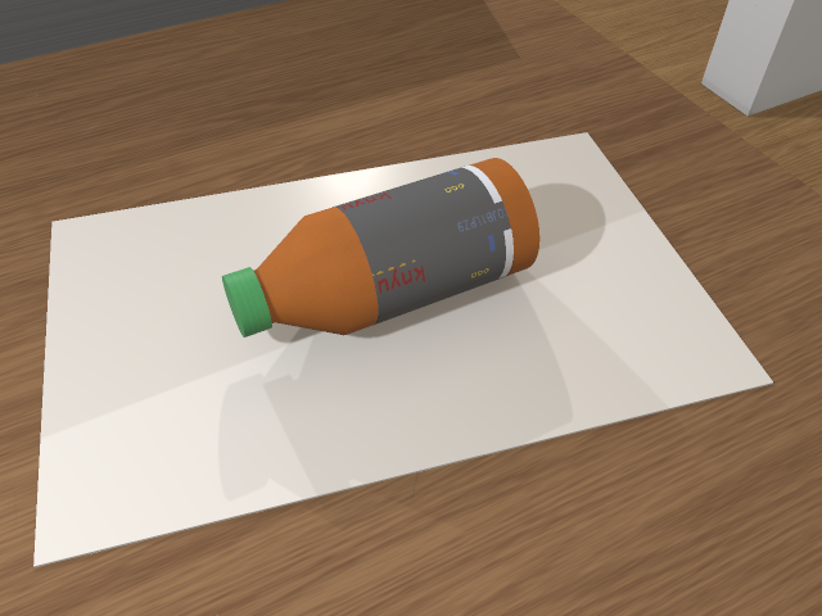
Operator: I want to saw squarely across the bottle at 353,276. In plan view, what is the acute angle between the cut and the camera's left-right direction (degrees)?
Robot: 63°.
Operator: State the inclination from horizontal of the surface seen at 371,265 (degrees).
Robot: 47°.
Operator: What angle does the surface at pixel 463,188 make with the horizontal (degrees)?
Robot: 4°.
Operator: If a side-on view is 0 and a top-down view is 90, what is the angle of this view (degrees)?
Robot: 48°.
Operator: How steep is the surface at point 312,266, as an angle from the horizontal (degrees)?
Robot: 41°.
